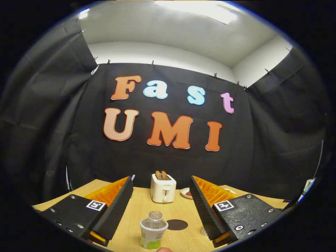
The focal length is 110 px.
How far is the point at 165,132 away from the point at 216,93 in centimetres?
78.5

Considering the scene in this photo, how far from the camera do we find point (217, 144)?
0.95m

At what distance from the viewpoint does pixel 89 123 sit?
79.0 centimetres

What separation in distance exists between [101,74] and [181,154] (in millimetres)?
1210

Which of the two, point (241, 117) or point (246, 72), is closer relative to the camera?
point (241, 117)

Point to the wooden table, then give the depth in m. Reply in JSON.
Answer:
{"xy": [142, 210], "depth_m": 0.369}

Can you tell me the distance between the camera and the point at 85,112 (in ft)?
2.60

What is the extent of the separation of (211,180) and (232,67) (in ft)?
10.78

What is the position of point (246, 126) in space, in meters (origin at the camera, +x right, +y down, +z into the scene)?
(0.898, 0.001, 1.088)

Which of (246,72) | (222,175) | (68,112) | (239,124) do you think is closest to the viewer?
(68,112)

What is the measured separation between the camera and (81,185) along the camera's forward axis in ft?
1.96

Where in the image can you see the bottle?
(154, 230)

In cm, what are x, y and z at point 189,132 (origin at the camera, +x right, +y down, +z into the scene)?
(17.6, 5.6, 92.2)

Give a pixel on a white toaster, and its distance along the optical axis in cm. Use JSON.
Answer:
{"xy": [162, 188], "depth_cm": 47.6}

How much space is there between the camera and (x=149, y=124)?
2.890 feet

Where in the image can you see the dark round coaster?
(177, 224)

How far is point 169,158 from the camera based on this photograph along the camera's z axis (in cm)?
82.8

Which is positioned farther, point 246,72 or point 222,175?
point 246,72

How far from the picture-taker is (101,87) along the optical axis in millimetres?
917

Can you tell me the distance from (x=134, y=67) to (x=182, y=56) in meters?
1.53

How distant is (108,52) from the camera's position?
1.68m
